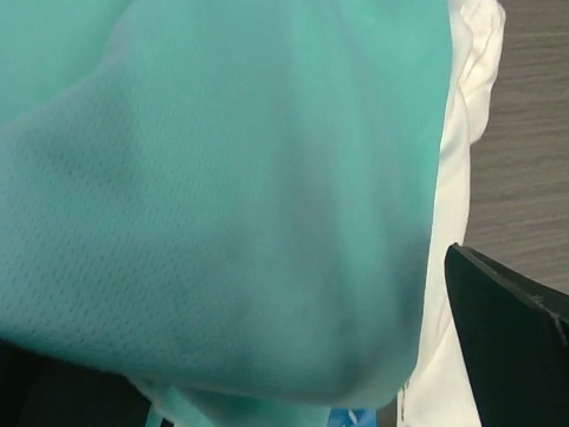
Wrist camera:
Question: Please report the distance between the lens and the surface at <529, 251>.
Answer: 9.2 inches

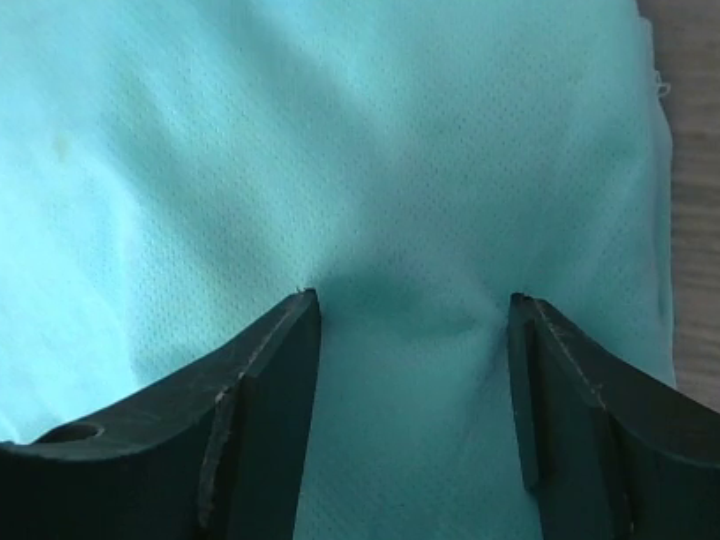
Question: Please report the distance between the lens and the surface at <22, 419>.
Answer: 7.3 inches

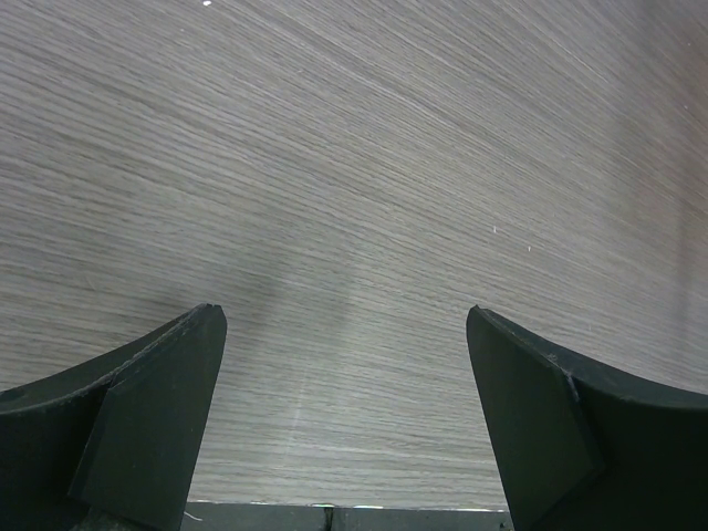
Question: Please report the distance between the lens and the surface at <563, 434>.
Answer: 3.3 inches

